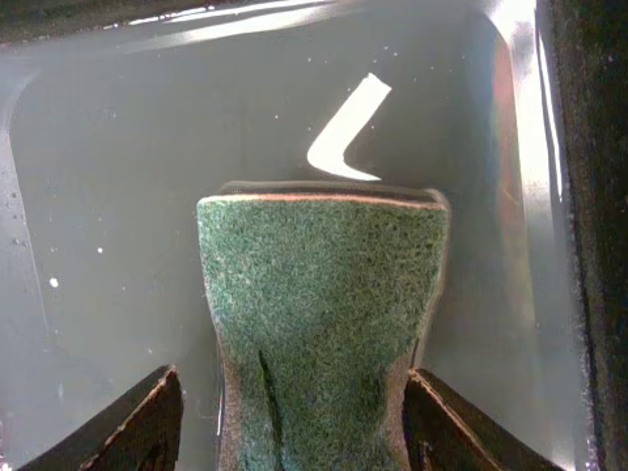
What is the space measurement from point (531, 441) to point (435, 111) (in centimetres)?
9.1

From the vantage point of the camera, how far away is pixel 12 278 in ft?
0.386

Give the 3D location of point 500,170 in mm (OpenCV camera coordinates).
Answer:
(48, -17, 111)

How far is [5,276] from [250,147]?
81 millimetres

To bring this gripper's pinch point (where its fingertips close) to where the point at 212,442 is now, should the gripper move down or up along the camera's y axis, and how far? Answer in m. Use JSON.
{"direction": "down", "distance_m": 0.025}

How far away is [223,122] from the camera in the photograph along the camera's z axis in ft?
0.372

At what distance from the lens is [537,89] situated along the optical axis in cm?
10.9

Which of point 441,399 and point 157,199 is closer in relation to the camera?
point 441,399

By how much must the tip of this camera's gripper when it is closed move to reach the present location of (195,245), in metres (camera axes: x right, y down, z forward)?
(-0.027, -0.032, 0.021)

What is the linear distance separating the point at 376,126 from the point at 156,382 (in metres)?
0.080

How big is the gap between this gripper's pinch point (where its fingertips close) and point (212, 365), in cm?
3.2

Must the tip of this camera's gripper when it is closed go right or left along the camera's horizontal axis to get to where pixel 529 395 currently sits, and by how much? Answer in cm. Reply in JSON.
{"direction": "right", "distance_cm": 6.2}

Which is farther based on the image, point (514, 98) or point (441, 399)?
point (514, 98)

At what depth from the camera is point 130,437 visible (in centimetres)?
6.6

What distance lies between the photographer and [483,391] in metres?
0.116

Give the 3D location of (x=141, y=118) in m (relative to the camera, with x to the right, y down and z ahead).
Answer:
(-0.047, -0.032, 0.114)

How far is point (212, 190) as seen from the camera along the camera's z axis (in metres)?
0.114

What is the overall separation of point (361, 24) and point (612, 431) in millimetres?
120

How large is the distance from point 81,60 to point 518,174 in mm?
121

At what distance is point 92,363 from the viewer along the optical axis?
0.119 m

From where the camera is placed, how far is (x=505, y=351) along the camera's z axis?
0.375 ft

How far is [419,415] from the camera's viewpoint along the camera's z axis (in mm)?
86

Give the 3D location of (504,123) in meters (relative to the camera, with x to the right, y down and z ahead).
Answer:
(0.048, -0.028, 0.110)

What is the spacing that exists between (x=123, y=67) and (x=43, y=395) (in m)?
0.097

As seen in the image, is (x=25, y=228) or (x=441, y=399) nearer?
(x=441, y=399)
